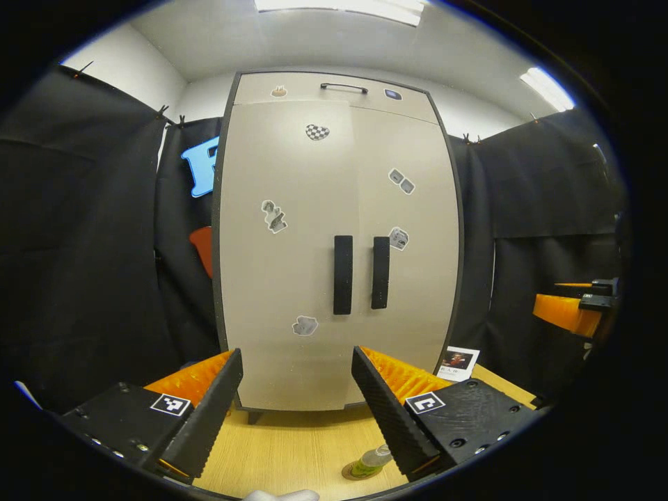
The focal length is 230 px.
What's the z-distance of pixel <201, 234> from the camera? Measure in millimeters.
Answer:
~840 millimetres
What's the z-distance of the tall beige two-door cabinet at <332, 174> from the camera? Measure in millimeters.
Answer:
~374 millimetres
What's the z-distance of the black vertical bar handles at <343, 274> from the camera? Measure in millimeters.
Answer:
~374 millimetres
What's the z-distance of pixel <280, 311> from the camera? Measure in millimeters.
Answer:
~372 millimetres
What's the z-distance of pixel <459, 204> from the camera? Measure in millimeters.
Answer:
~426 millimetres
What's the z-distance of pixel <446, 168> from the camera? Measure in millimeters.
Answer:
~419 millimetres
